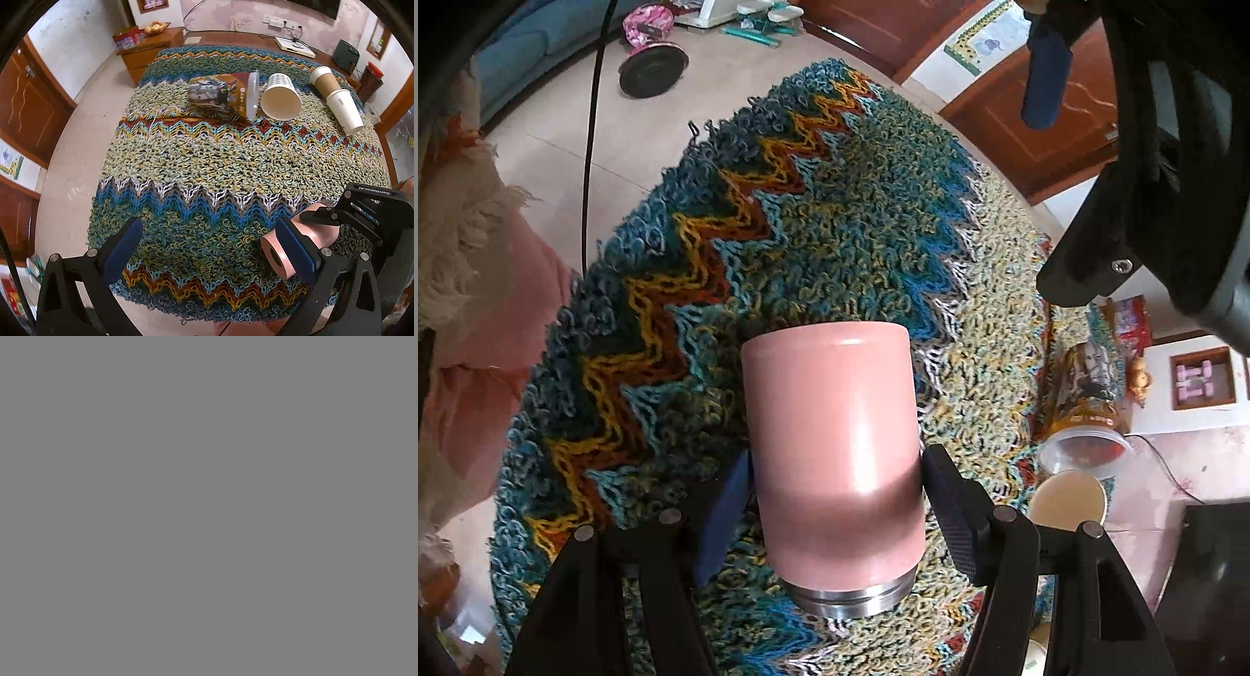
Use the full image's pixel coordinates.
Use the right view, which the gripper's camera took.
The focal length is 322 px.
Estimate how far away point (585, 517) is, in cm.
9.6
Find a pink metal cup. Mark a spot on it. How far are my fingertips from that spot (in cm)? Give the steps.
Where the fingertips would meet: pixel (841, 455), depth: about 12.9 cm
Pink metal cup: pixel (834, 447), depth: about 9.3 cm
Forward = object depth - fingertip depth = 9.3 - 12.9 = -3.6 cm
Right of the fingertips: about -0.2 cm
Down from the fingertips: about -1.3 cm
Distance = sqrt(forward^2 + right^2 + down^2) = sqrt((-3.6)^2 + (-0.2)^2 + (-1.3)^2) = 3.8 cm
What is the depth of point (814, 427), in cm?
9.4
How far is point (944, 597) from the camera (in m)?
0.171
